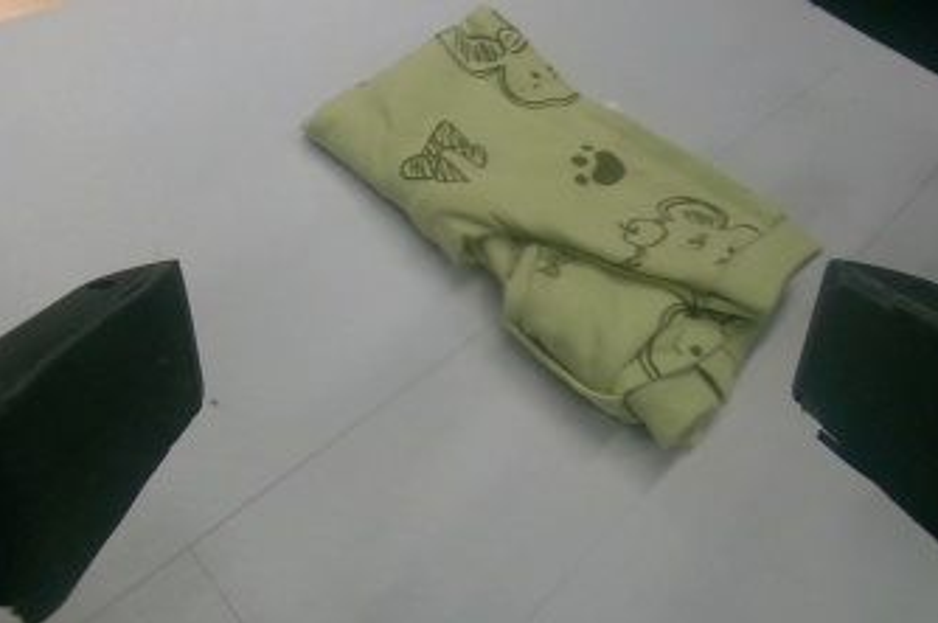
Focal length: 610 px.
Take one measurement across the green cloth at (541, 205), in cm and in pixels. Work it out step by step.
Real size: about 21.6 cm
Edges: (365, 83), (747, 349)
Size in pixels = sqrt((747 - 365)^2 + (349 - 83)^2) = 465 px
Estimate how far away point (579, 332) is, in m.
0.23
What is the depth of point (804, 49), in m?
0.42
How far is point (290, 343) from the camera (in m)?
0.24
